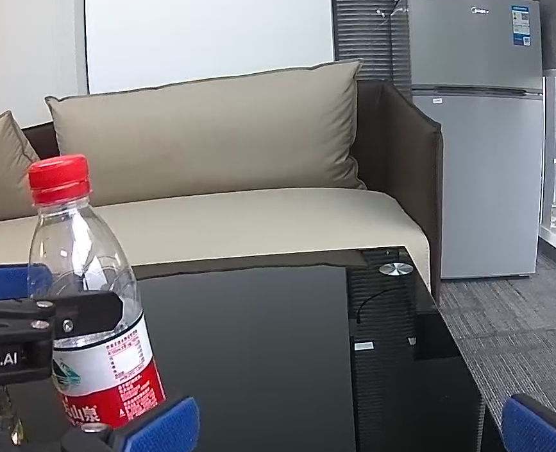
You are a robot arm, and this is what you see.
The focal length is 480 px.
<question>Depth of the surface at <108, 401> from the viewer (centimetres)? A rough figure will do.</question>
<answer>Roughly 23 centimetres.</answer>
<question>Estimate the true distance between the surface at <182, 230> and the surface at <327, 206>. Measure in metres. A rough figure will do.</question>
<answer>Looks like 0.33 metres.</answer>
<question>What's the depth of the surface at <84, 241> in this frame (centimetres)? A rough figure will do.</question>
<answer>Maybe 22 centimetres.</answer>
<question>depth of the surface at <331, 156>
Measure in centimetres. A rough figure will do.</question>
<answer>About 135 centimetres from the camera.</answer>
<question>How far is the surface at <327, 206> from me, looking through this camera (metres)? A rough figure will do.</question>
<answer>About 1.09 metres.</answer>
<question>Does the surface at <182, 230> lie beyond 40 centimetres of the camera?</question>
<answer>yes</answer>
